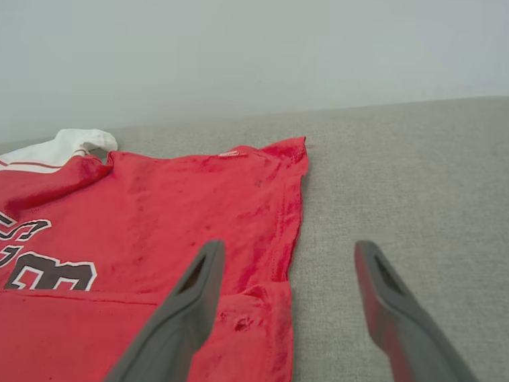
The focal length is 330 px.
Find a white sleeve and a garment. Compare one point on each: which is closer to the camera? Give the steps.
White sleeve: at (40, 158), depth ≈ 36.4 cm
Garment: at (13, 289), depth ≈ 23.1 cm
Comparison: 23.1 < 36.4
Closer: garment
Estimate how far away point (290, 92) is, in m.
0.57
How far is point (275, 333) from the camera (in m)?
0.18
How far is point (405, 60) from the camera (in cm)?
51.5
